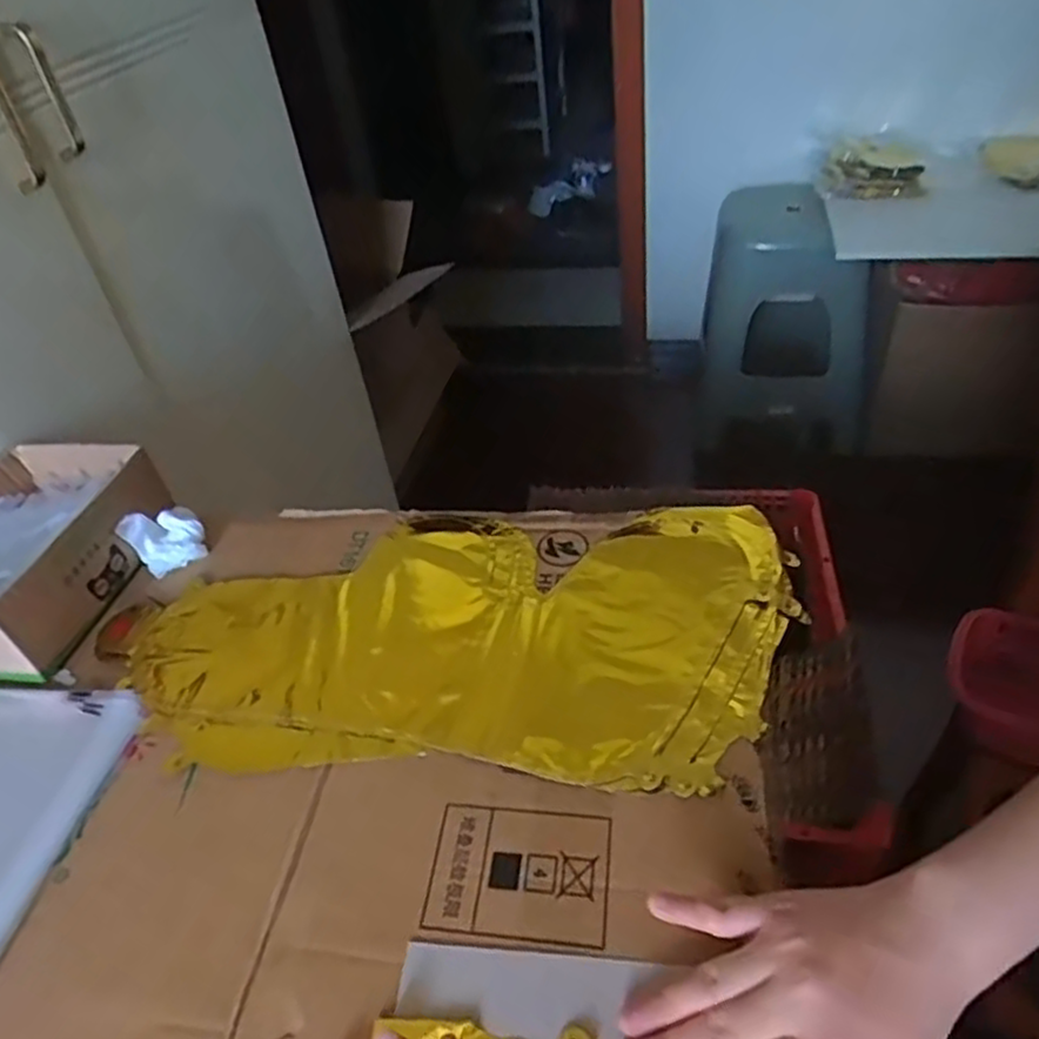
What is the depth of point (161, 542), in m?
0.575
